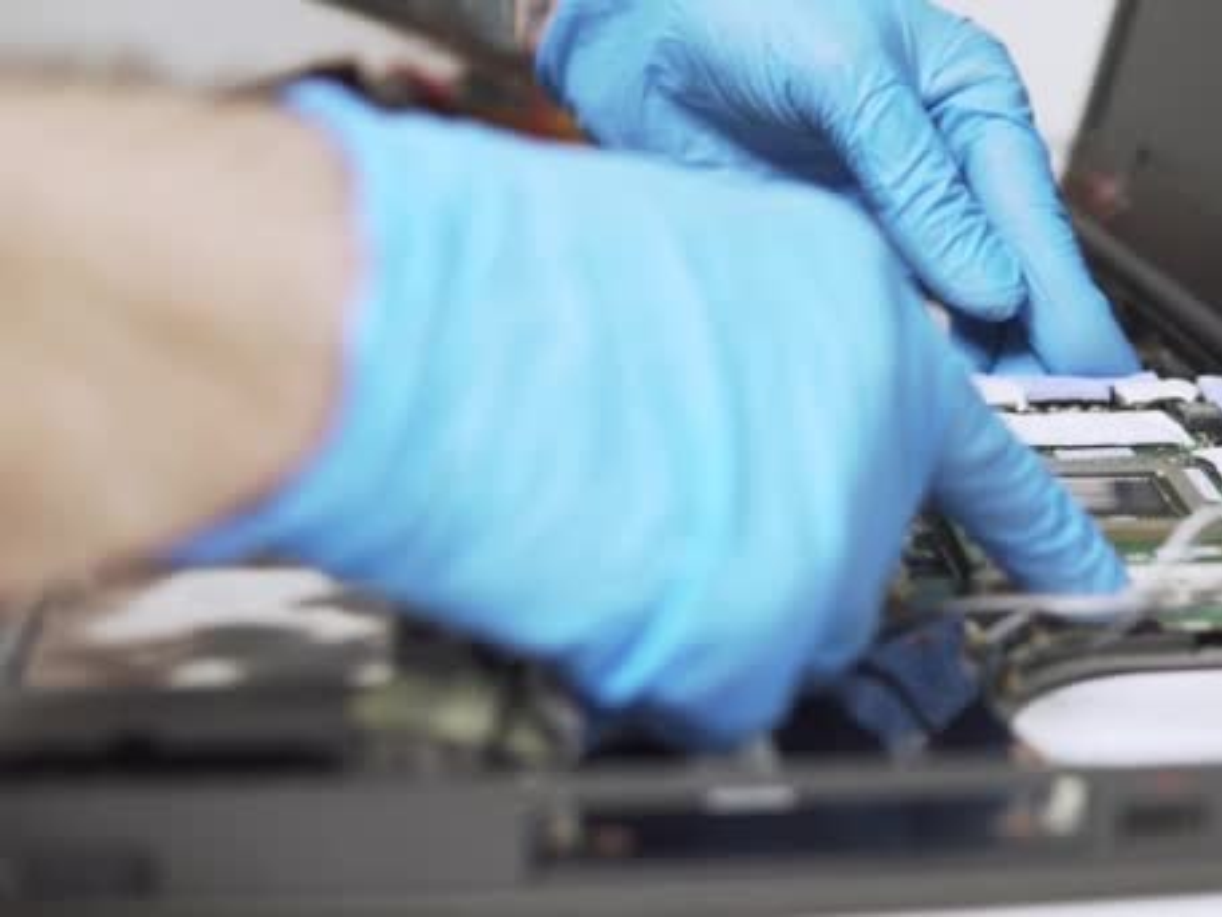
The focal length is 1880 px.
spatial distance the blue latex glove at <641, 424> to the spot at pixel <432, 347> = 51 millimeters
the spot at pixel <68, 467> to the spot at pixel <952, 559> straight line = 252 millimeters
the spot at pixel <432, 347> observed depth = 392 millimeters
the spot at pixel <952, 559> vs the spot at pixel <467, 741> depth delta = 107 millimeters
measured depth of the blue latex glove at <641, 424> = 417 millimeters
depth to the spot at pixel <68, 467> = 367 millimeters
